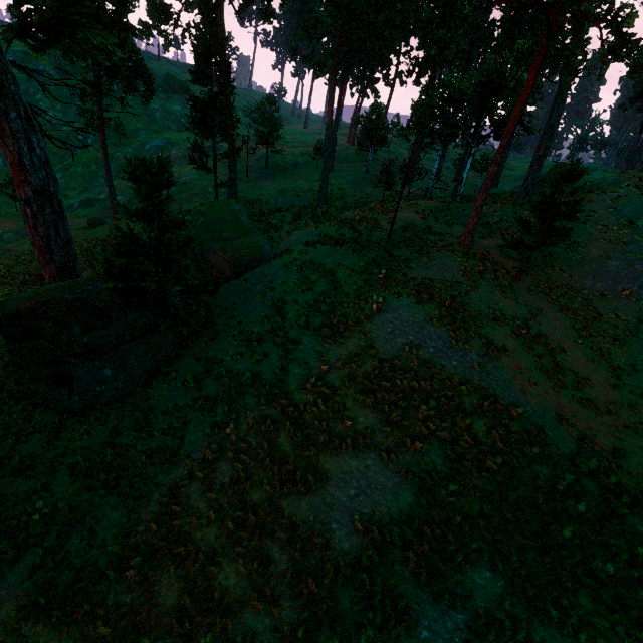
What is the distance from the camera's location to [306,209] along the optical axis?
103 ft

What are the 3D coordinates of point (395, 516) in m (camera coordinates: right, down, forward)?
(2.01, 5.33, 8.77)

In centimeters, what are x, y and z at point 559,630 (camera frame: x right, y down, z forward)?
(490, 637, 663)

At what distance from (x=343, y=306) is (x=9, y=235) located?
35.1 metres

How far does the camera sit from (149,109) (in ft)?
199

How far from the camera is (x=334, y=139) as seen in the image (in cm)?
4466

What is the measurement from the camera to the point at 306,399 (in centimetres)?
1141

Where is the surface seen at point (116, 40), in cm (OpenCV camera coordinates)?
(-1671, -2283, 2614)

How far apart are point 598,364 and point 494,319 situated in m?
5.92

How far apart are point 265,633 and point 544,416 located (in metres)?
10.8

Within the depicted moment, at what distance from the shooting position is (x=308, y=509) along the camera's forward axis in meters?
9.16

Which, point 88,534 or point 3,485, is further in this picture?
point 3,485

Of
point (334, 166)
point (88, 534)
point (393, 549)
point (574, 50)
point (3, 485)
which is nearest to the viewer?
point (393, 549)

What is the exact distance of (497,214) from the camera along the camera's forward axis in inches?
1011

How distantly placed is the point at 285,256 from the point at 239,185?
2540cm

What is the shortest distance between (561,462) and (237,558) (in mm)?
10232

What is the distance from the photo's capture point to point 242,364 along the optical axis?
13430 millimetres

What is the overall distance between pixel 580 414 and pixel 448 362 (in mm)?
5500

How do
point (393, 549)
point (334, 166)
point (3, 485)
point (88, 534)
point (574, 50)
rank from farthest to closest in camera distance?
1. point (334, 166)
2. point (574, 50)
3. point (3, 485)
4. point (88, 534)
5. point (393, 549)

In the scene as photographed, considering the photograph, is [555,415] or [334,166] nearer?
[555,415]

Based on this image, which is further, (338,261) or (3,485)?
(338,261)

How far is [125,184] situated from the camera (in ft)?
135

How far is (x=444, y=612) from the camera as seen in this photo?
707 centimetres
